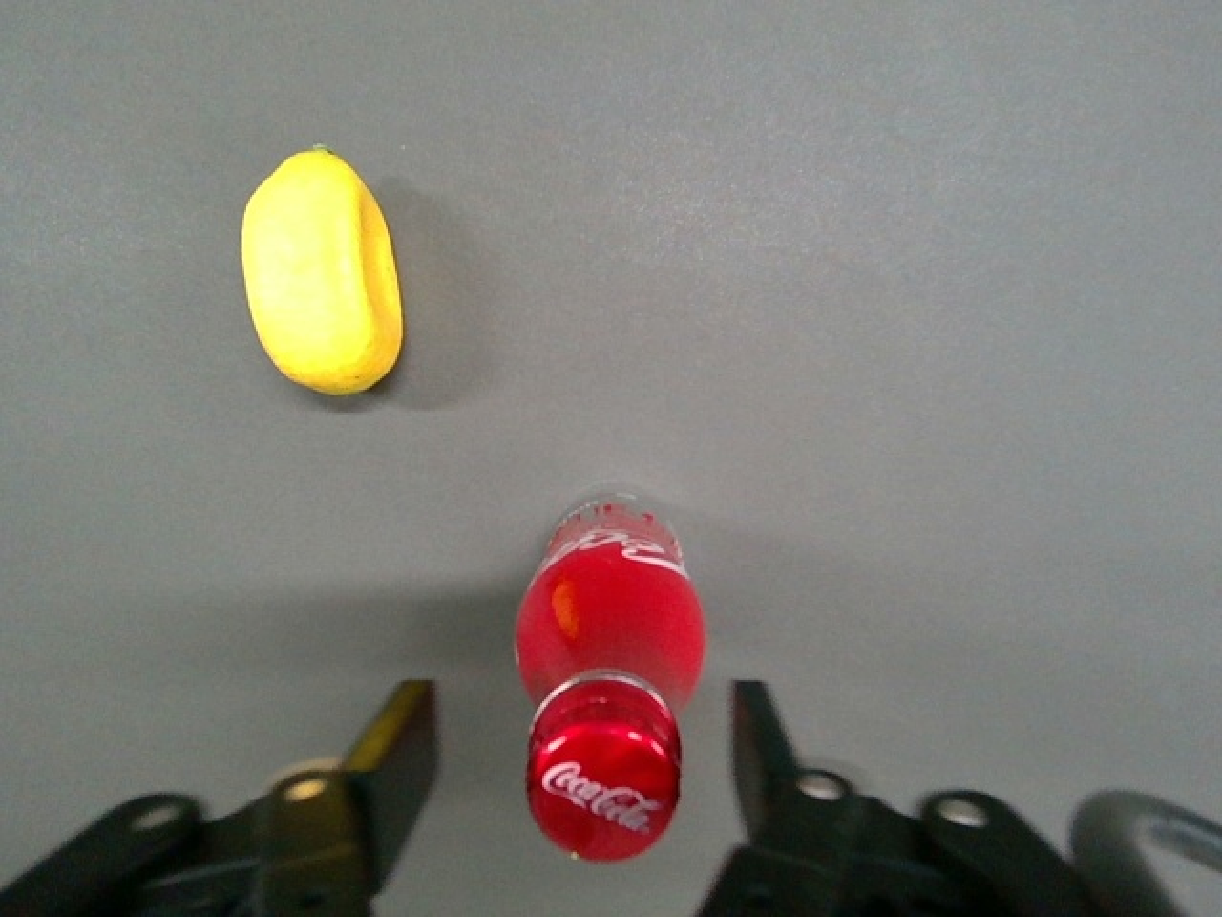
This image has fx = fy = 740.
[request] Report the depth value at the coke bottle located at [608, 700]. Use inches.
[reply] 4.6 inches.
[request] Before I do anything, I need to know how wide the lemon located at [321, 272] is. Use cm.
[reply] 5.0 centimetres.
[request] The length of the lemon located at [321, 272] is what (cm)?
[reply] 8.1 centimetres.
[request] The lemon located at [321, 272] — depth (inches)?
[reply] 9.5 inches.
